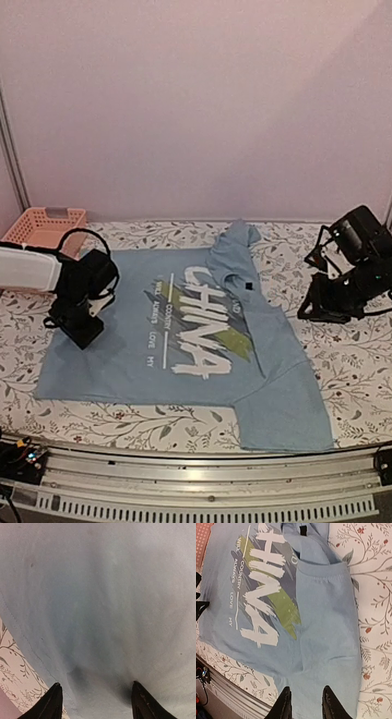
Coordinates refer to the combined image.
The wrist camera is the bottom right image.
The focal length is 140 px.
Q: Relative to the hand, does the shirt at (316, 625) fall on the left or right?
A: The answer is right.
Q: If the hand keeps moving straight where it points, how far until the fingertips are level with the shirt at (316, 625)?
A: Roughly 13.6cm ahead of the tips.
